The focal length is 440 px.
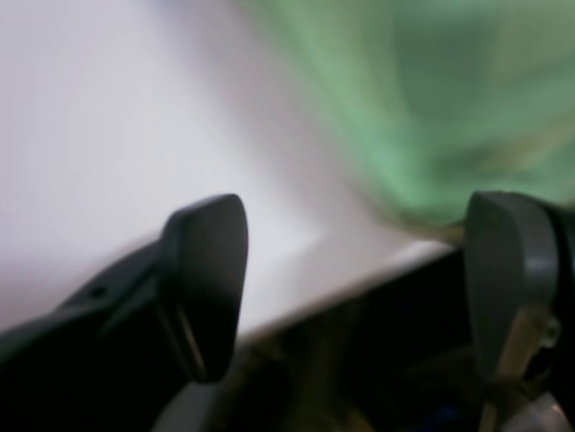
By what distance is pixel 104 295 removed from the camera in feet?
0.261

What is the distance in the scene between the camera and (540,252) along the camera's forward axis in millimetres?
68

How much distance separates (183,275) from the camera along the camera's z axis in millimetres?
84

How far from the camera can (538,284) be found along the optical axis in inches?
2.66

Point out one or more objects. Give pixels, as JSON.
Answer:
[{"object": "shirt", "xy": [487, 58]}]

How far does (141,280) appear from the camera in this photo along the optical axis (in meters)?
0.083
